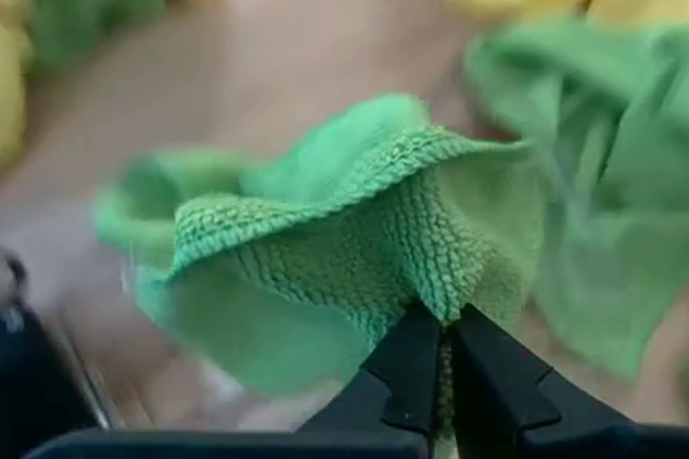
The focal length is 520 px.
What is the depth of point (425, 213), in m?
0.096
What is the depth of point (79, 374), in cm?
32.6
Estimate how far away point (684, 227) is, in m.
0.376
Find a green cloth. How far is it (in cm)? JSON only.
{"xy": [90, 2], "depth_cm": 29.8}
